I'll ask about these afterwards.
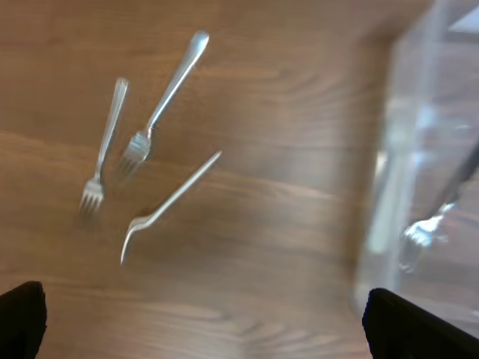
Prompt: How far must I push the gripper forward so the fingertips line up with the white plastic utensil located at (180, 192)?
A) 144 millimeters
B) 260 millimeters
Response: B

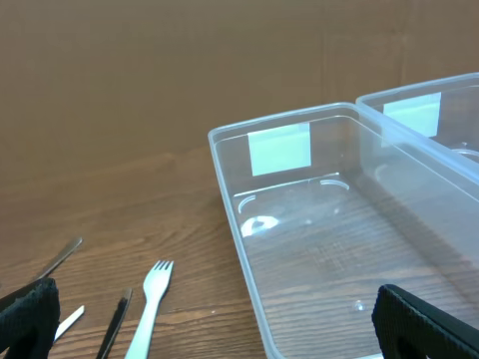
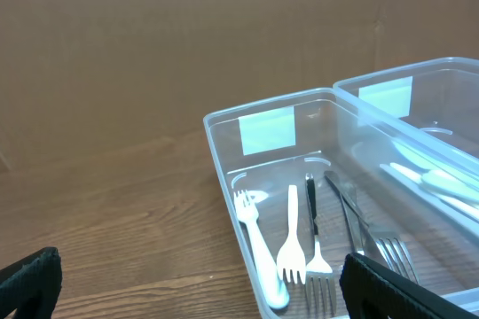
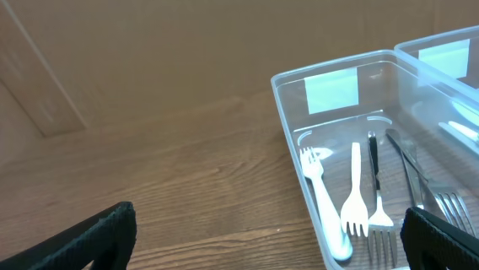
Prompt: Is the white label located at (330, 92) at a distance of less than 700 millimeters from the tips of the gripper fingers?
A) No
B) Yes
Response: B

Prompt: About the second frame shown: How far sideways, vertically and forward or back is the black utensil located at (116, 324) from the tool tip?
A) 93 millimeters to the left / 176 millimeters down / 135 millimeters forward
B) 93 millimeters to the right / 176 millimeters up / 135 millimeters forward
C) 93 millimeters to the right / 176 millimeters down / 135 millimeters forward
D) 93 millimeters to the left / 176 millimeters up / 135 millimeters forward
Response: A

